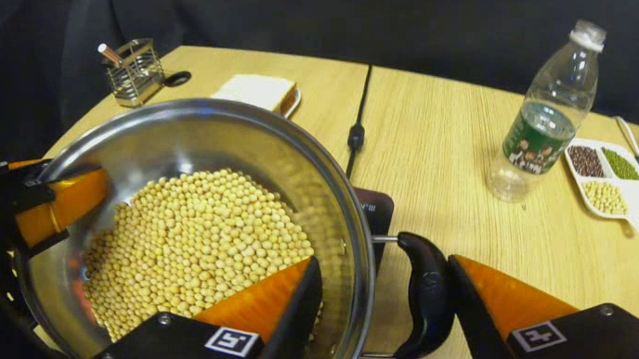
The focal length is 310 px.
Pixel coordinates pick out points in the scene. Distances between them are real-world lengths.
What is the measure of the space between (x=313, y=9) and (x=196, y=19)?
0.891ft

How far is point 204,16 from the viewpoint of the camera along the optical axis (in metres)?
0.553

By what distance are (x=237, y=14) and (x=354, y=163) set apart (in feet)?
1.569

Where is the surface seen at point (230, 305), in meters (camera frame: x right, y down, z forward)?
(-0.037, 0.056, 0.108)

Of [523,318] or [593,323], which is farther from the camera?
[523,318]

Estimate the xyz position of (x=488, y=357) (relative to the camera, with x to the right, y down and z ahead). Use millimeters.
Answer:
(54, 73, 77)

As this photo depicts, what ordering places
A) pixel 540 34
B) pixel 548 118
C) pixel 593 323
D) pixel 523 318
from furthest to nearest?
pixel 540 34 > pixel 548 118 > pixel 523 318 > pixel 593 323

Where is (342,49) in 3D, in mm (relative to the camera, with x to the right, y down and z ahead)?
(39, -301, 574)

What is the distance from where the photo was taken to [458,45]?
0.484 meters

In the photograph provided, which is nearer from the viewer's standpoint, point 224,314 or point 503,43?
point 224,314

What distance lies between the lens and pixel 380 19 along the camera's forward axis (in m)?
0.496

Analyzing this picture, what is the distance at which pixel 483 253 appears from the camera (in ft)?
0.900

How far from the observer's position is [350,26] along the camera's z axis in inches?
20.72

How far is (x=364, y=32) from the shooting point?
0.527 meters

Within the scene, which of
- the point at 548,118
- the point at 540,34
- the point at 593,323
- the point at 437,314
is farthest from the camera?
the point at 540,34

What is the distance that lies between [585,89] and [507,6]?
34.4cm

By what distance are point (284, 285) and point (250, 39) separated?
0.635 m

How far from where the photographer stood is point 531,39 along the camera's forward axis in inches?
16.15

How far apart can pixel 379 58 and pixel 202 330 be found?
1.989 feet

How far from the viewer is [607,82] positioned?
1.290ft

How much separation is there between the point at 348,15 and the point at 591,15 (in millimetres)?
481

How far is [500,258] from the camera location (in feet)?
0.884

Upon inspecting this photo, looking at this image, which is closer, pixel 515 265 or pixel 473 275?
pixel 473 275
